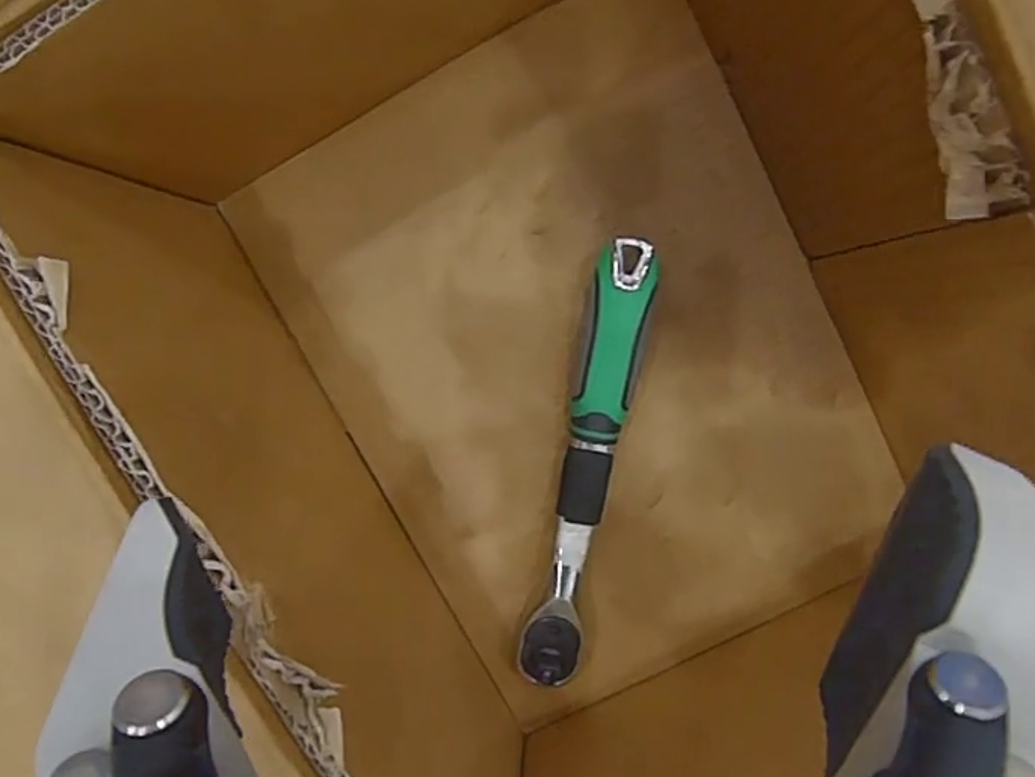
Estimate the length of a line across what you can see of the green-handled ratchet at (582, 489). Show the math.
Actual span ≈ 19.8 cm
Opposite edges: (543, 685), (633, 238)
Apparent span = √((633 − 543)² + (685 − 238)²) = 456 px
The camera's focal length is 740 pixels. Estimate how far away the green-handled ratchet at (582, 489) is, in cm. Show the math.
Distance = focal length × actual span / apparent span = 740 × 19.8 / 456 = 32.1 cm
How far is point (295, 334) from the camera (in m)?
0.327
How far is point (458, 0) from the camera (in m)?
0.265
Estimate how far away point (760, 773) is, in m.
0.254
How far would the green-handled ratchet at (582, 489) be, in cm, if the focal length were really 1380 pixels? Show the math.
Distance = focal length × actual span / apparent span = 1380 × 19.8 / 456 = 59.9 cm
